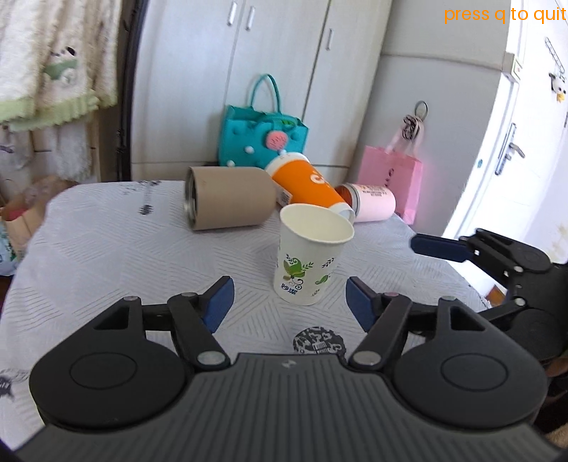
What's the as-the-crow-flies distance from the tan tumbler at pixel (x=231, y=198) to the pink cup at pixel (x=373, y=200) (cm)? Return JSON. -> {"answer_cm": 22.7}
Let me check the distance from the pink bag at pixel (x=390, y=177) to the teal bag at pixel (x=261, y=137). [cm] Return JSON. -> {"answer_cm": 54.1}
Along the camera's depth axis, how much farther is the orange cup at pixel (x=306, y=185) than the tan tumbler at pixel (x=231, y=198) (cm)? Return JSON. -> {"answer_cm": 6.2}
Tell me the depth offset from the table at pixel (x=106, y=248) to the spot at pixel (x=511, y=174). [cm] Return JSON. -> {"answer_cm": 54.2}
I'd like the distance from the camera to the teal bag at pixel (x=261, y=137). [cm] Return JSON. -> {"answer_cm": 83.5}
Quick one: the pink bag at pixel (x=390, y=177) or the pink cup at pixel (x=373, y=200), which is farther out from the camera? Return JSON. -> {"answer": "pink bag"}
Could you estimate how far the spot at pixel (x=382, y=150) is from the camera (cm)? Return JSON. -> {"answer_cm": 105.0}
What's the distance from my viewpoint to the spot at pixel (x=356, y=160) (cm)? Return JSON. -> {"answer_cm": 129.2}
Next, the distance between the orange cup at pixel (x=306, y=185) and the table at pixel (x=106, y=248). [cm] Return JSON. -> {"answer_cm": 26.4}
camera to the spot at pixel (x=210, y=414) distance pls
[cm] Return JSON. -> {"answer_cm": 4.0}
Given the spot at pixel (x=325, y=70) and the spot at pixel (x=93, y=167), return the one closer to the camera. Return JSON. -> {"answer": "spot at pixel (x=93, y=167)"}
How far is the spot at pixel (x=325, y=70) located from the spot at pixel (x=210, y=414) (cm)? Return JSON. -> {"answer_cm": 118.4}
